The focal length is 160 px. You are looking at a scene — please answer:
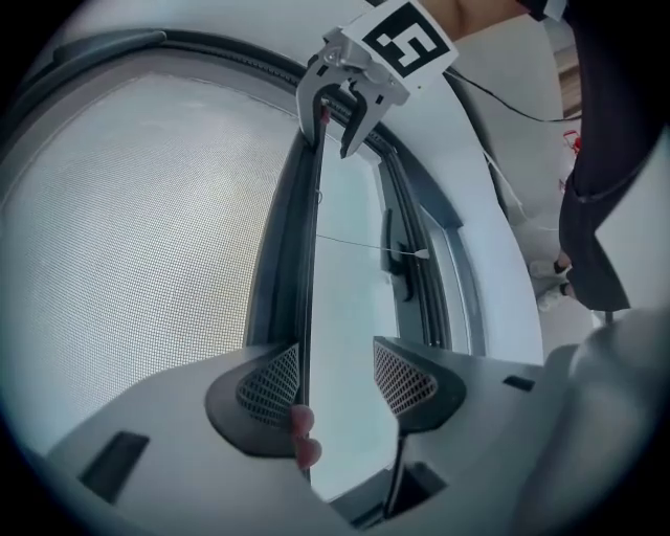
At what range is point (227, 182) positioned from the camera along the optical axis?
0.178 meters

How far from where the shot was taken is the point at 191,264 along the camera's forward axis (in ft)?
0.426

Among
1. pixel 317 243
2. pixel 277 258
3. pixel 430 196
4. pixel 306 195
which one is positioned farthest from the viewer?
pixel 430 196

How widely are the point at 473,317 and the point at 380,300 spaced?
740mm

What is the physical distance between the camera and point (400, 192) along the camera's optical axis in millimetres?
358

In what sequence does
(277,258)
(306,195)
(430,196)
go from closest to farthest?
(277,258) → (306,195) → (430,196)

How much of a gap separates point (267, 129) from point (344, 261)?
1.043 ft

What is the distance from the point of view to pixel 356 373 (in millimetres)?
201

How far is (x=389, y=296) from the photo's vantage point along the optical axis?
0.978ft

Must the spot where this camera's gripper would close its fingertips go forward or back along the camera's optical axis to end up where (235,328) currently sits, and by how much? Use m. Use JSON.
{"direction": "forward", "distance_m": 0.029}

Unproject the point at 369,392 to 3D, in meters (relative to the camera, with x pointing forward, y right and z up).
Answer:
(0.200, 0.052, -0.191)

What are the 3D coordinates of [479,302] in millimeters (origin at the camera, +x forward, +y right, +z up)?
(653, 767, -190)

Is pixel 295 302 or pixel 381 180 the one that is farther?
pixel 381 180

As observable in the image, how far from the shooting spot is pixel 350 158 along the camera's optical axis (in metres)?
0.400

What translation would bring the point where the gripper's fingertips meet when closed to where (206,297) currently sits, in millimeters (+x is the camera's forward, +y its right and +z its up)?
(21, -136, 22)

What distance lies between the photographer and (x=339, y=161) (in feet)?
1.179

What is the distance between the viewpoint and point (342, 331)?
213 millimetres

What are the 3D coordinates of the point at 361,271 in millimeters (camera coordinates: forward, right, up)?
(275, 47, -9)

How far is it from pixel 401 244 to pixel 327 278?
0.594ft

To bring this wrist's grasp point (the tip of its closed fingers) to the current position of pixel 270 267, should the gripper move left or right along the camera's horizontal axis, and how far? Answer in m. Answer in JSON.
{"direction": "left", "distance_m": 0.050}

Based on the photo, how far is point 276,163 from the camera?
9.46 inches

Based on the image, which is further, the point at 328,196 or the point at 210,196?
the point at 328,196

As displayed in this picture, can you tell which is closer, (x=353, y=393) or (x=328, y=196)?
(x=353, y=393)

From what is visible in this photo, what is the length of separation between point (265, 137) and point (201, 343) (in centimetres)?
34.9

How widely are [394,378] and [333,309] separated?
5.78 inches

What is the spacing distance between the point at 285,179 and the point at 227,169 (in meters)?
0.148

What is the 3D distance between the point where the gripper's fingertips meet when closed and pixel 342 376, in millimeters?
123
